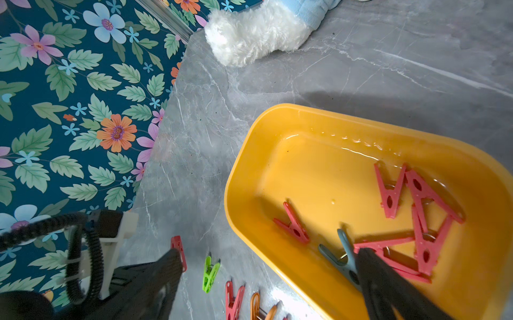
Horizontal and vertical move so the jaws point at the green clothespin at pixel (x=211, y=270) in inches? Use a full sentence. To center the green clothespin at pixel (x=211, y=270) on the tool axis, the gripper moves 3.6 inches to the left and 8.3 inches down.
